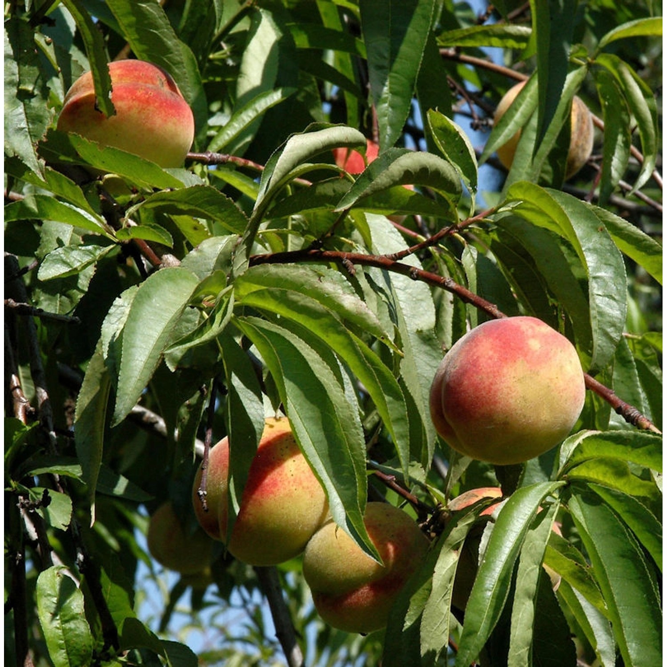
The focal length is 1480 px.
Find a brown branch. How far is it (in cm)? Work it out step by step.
Pixel: (449, 287)
Edges: (253, 257), (656, 427)
Size in the image = sqrt((656 - 253)^2 + (427 - 257)^2) = 437 px
Physical size: about 19.2 cm
Distance = focal length * physical size / size in the image = 1480 * 19.2 / 437 = 65.0 cm
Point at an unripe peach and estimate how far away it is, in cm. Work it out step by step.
Pixel: (507, 391)
Edges: (437, 431), (575, 351)
Size in the image = sqrt((575 - 437)^2 + (431 - 351)^2) = 160 px
Physical size: about 6.7 cm
Distance = focal length * physical size / size in the image = 1480 * 6.7 / 160 = 62.0 cm
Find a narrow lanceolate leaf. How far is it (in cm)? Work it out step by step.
Pixel: (317, 419)
Edges: (269, 323), (377, 557)
Size in the image = sqrt((377 - 269)^2 + (557 - 323)^2) = 258 px
Physical size: about 10.2 cm
Distance = focal length * physical size / size in the image = 1480 * 10.2 / 258 = 58.5 cm
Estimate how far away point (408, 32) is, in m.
0.719
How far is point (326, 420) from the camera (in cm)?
58.5
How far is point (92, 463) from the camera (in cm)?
62.1
